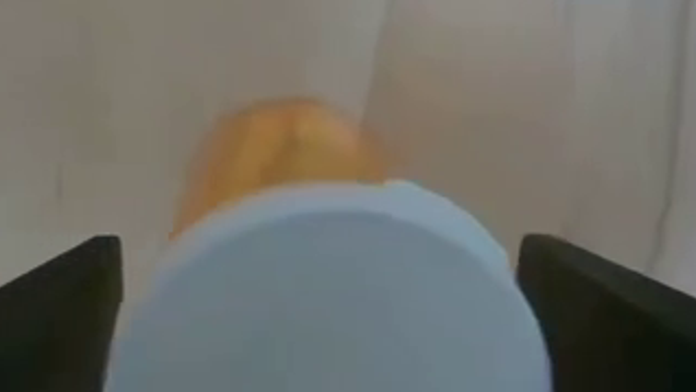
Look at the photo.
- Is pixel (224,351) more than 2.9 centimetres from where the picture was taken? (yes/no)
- yes
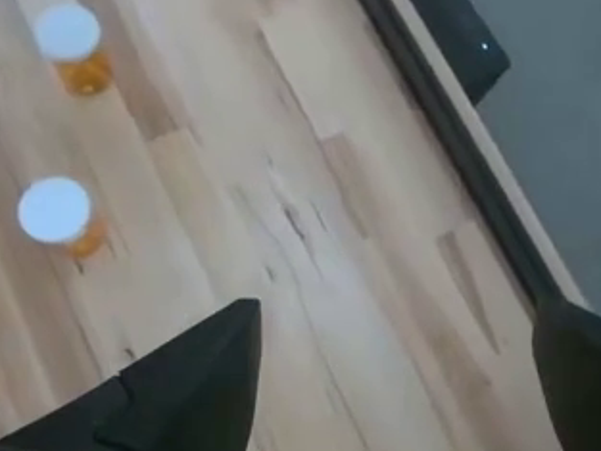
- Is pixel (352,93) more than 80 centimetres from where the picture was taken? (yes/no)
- no
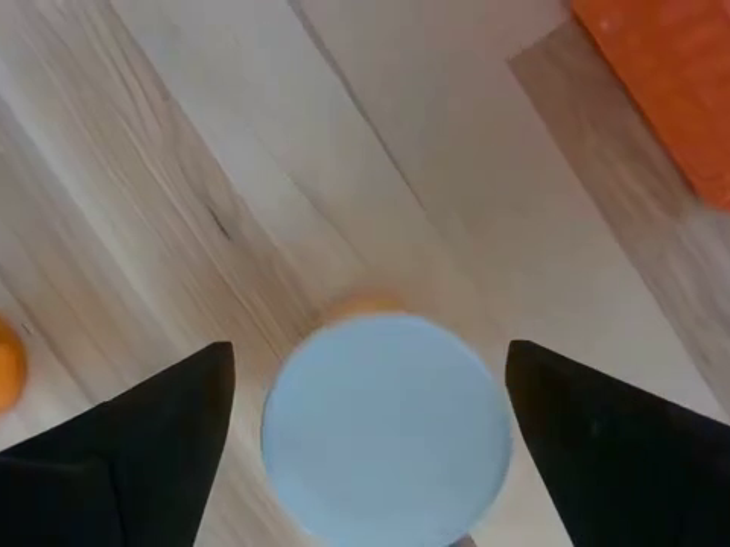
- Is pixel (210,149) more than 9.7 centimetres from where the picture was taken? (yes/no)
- yes
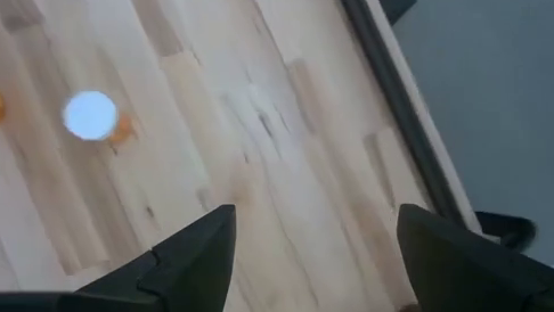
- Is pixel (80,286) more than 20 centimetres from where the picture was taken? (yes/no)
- yes
